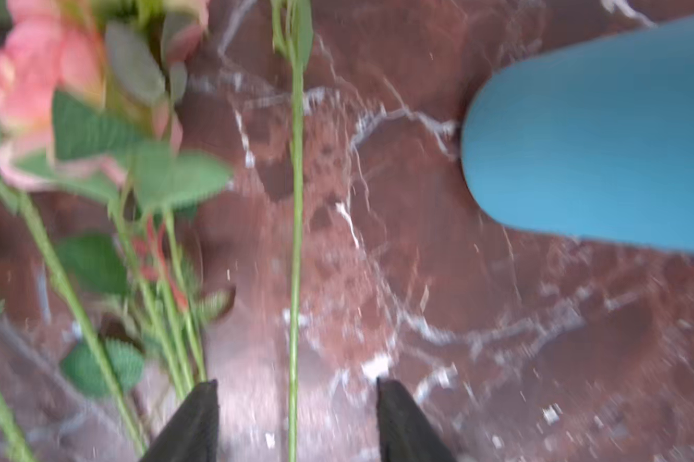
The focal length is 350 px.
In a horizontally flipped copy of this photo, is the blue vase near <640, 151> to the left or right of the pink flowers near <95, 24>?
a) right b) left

b

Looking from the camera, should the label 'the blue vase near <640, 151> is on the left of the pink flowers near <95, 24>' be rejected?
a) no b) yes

b

